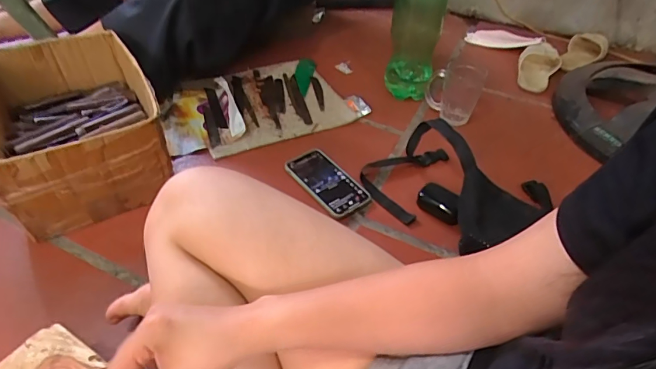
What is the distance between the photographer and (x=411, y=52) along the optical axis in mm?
947

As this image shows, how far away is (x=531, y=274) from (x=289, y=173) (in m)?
0.507

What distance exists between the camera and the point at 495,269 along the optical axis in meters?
0.343

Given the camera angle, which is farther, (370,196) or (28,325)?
(370,196)

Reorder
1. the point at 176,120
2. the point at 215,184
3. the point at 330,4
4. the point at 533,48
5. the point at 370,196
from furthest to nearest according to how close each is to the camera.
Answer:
the point at 330,4 → the point at 533,48 → the point at 176,120 → the point at 370,196 → the point at 215,184

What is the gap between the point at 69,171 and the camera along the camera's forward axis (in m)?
0.591

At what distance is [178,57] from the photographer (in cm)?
92.5

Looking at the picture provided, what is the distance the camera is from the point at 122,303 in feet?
1.660

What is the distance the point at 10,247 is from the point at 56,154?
0.174m

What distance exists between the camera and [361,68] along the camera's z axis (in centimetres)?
109.7

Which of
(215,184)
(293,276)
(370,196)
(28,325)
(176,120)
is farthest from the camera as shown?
(176,120)

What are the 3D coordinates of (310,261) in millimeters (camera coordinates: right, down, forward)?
(-17, 74, 406)

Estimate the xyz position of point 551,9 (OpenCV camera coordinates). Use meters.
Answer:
(0.695, -0.546, 1.303)

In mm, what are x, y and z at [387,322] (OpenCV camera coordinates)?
(49, 115, 349)

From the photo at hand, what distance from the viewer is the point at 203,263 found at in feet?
1.350

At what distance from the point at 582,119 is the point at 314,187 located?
0.615m

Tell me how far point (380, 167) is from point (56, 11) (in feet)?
3.461

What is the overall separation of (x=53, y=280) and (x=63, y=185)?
134 millimetres

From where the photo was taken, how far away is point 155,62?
36.08 inches

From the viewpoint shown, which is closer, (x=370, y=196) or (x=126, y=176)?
(x=126, y=176)

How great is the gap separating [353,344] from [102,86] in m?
0.775

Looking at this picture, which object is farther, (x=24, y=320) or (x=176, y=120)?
(x=176, y=120)

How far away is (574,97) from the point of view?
95.8 cm
